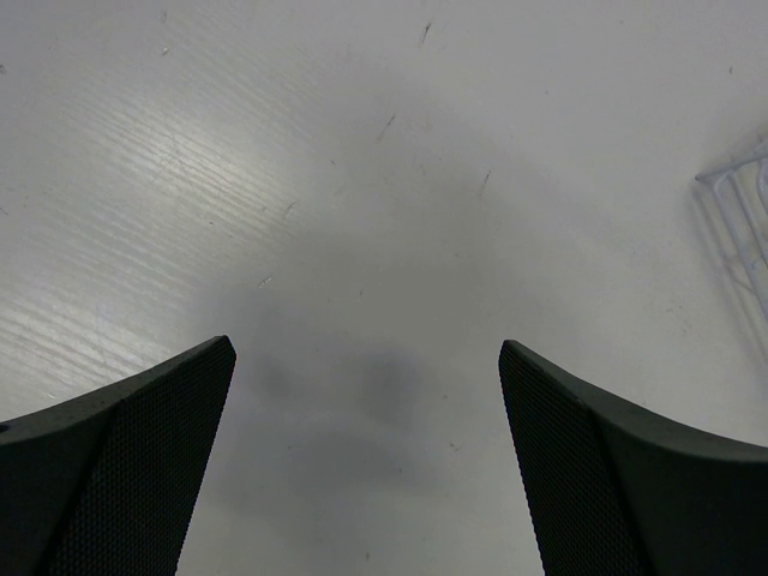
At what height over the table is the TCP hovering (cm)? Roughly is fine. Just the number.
10
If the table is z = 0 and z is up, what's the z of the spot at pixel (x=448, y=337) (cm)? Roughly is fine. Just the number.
0
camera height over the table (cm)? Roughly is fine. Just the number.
24
